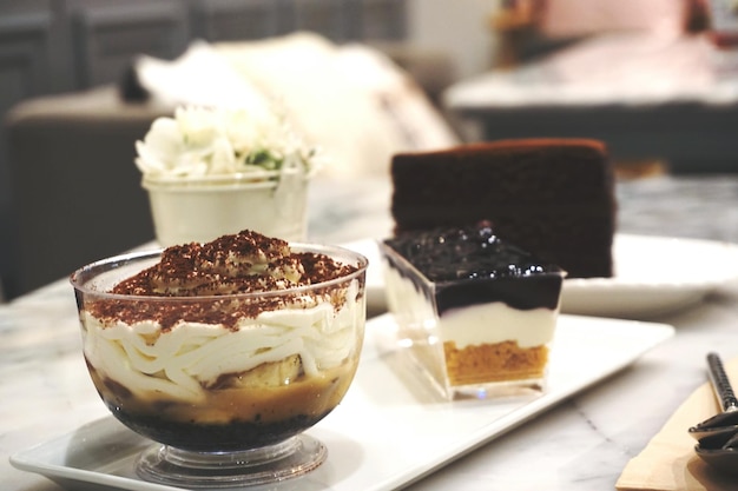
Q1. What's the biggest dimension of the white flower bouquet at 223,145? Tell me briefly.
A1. close to 0.084 m

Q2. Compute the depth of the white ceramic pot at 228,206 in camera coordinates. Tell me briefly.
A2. 0.835 m or so.

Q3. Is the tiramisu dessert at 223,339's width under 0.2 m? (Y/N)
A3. Y

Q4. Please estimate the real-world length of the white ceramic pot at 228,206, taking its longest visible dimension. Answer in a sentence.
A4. It's 0.074 m long.

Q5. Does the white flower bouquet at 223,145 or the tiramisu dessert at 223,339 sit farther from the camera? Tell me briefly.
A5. The white flower bouquet, I'd say.

